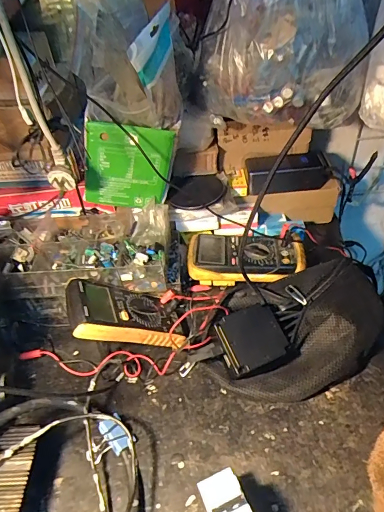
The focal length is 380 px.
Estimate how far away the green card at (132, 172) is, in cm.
55.2
